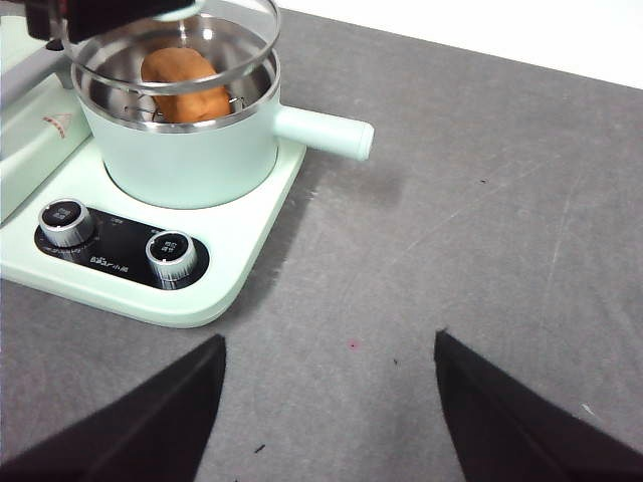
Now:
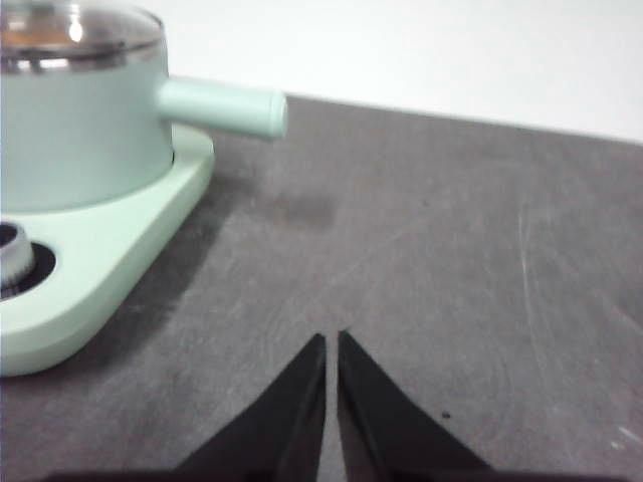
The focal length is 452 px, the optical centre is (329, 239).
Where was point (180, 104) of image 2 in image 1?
[290, 128]
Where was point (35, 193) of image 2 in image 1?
[189, 196]
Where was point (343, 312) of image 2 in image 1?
[398, 289]
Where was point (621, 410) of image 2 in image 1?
[590, 391]
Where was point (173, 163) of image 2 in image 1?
[277, 155]
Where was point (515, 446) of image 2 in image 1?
hidden
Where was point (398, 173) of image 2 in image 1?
[465, 142]
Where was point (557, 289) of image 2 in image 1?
[575, 282]
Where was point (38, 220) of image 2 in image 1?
[191, 214]
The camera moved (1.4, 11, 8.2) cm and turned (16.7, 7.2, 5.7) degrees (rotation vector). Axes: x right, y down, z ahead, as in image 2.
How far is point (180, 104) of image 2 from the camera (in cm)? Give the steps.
Match in image 1: (290, 128)
Lens distortion: small
Corrected for the turn = (290, 128) rotated by (-16.7, -7.2, -5.7) degrees = (229, 268)
Parallax in y = 268 - 104 = 164 px
Pixels from centre = 268 - 239 = 29 px
Depth = (focal length * move down - pixels from centre * move ahead) / parallax = (452 * 11 - 29 * 8.2) / 164 = (4972 - 237.8) / 164 = 4734.2 / 164 = 28.9 cm
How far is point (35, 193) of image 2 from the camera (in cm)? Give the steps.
Match in image 1: (189, 196)
Lens distortion: small
Corrected for the turn = (189, 196) rotated by (-16.7, -7.2, -5.7) degrees = (123, 349)
Parallax in y = 349 - 193 = 156 px
Pixels from centre = 349 - 239 = 110 px
Depth = (focal length * move down - pixels from centre * move ahead) / parallax = (452 * 11 - 110 * 8.2) / 156 = (4972 - 902) / 156 = 4070 / 156 = 26.1 cm
